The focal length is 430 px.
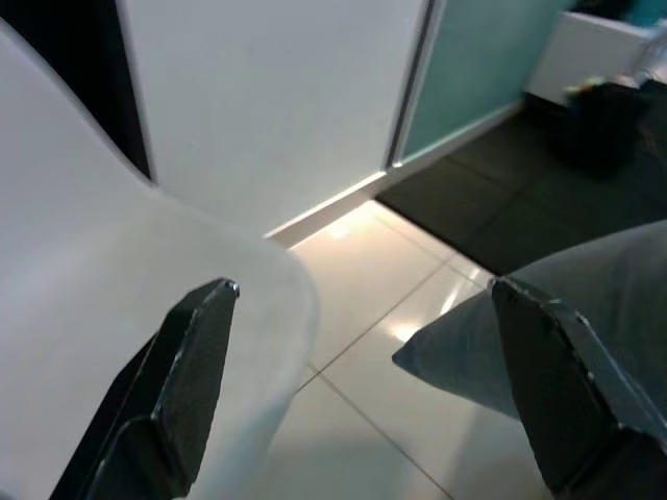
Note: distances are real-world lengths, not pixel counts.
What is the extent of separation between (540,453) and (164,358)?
0.238 feet

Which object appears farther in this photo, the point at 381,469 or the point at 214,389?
the point at 381,469

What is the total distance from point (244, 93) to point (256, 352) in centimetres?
52.8

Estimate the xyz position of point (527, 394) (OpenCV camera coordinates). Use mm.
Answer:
(39, 31, 90)

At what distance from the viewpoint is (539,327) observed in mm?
87

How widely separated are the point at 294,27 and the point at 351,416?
82.2 cm

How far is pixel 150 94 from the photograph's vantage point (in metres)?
0.725

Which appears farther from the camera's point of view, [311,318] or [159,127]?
[159,127]

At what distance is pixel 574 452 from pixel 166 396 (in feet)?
0.227

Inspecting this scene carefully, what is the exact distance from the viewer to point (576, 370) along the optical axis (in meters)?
0.075

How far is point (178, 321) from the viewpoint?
85 mm

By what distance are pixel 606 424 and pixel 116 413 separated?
76 mm

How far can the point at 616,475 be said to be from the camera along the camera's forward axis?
0.069m

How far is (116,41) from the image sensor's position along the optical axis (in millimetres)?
648

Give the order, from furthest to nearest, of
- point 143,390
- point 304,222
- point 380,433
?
point 304,222, point 380,433, point 143,390

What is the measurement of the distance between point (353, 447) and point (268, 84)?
0.775 metres

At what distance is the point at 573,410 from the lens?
7.5cm

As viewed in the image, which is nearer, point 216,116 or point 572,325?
point 572,325

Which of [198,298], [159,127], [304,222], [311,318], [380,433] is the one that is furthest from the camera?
[304,222]

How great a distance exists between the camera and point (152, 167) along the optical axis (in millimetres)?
809

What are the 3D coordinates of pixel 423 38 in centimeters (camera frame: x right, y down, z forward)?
(23.5, -57.7, 119.3)

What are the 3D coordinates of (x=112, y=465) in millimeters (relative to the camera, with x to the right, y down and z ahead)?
(-32, 31, 62)

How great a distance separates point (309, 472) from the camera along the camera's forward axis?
86.9 cm
